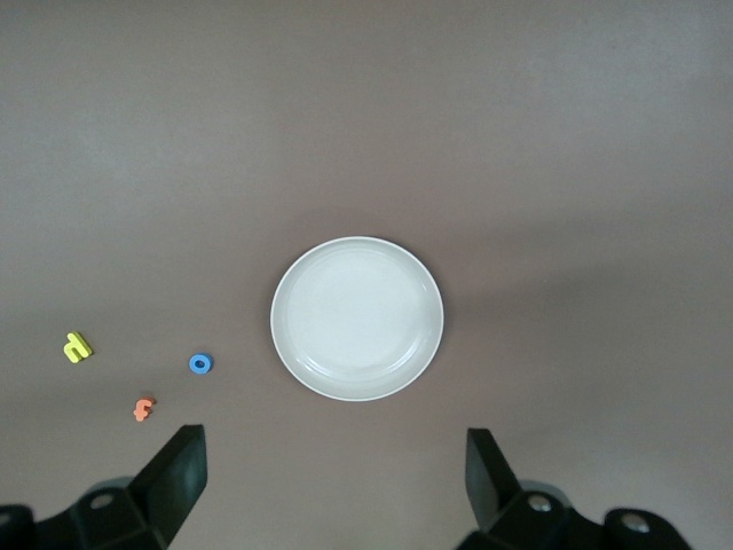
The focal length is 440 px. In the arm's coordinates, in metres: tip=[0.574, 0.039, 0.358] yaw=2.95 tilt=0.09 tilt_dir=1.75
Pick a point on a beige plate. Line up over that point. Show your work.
Beige plate: at (357, 320)
Where the gripper would land: (346, 267)
Error right in the picture ≈ 0.011 m
Error up in the picture ≈ -0.064 m
Picture right, in the arm's axes = (cos(yaw), sin(yaw)) = (cos(2.95), sin(2.95)) = (-0.982, 0.190)
Picture up, in the arm's axes = (-sin(yaw), cos(yaw)) = (-0.190, -0.982)
Move = error right × picture right + error up × picture up = 0.011 × (-0.982, 0.190) + (-0.064) × (-0.190, -0.982) = (0.001, 0.065) m
Target = tip + move = (0.574, 0.039) + (0.001, 0.065) = (0.575, 0.104) m
Length of the move = √(0.001² + 0.065²) = 0.065 m
Already lined up (within 0.02 m)? 0.065 ≥ 0.02, so no
